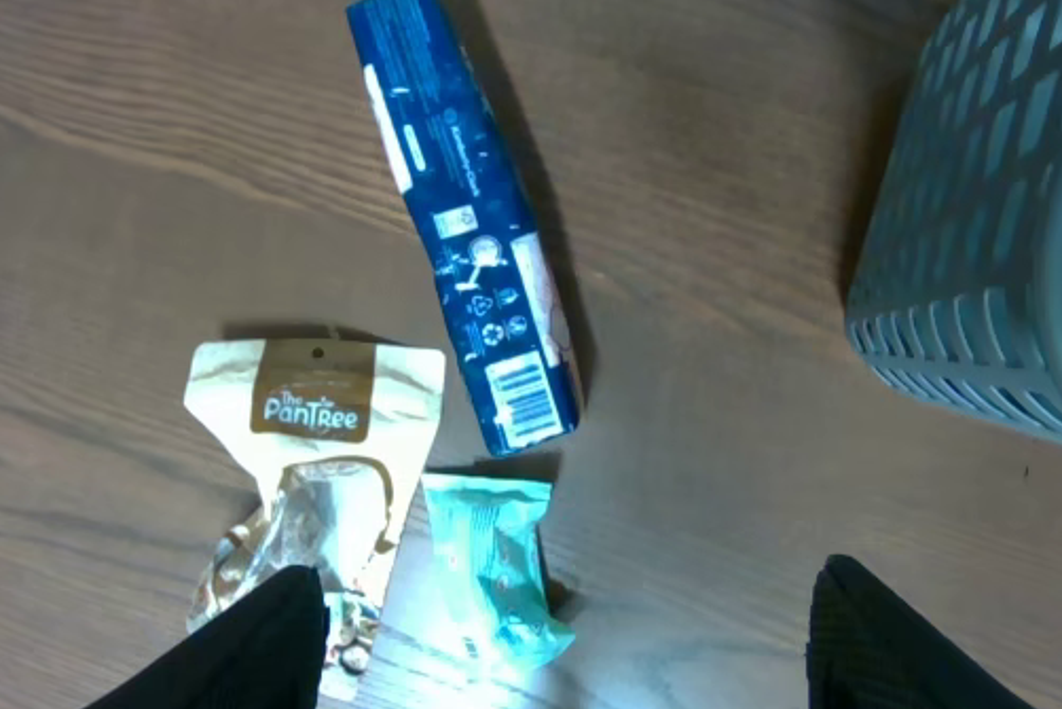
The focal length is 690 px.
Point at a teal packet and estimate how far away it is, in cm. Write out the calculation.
Location: (487, 511)
Opposite edges: (485, 478), (515, 670)
Apparent span = √((515 - 485)² + (670 - 478)²) = 194 px
Physical span ≈ 11.5 cm
Distance from the camera = focal length · physical span / apparent span = 690 · 11.5 / 194 = 40.9 cm
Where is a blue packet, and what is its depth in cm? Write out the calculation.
Location: (453, 170)
Opposite edges: (417, 232), (523, 195)
Apparent span = √((523 - 417)² + (232 - 195)²) = 112 px
Physical span ≈ 6.2 cm
Distance from the camera = focal length · physical span / apparent span = 690 · 6.2 / 112 = 38.2 cm
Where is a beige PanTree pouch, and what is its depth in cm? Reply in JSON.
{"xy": [318, 409], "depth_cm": 41.4}
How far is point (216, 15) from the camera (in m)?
0.467
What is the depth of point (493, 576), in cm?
40.2
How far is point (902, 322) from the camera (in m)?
0.300
